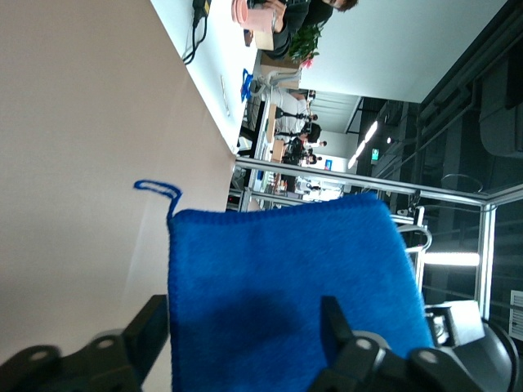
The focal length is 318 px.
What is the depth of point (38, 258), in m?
0.430
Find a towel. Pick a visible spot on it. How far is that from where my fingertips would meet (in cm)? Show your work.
Where the fingertips would meet: at (244, 319), depth: about 16.4 cm
Towel: at (286, 277), depth: about 17.3 cm
Forward = object depth - fingertip depth = 17.3 - 16.4 = 0.9 cm
Right of the fingertips: about 2.3 cm
Down from the fingertips: about -2.0 cm
Distance = sqrt(forward^2 + right^2 + down^2) = sqrt(0.9^2 + 2.3^2 + (-2.0)^2) = 3.2 cm
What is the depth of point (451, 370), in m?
0.097
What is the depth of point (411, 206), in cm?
136.8
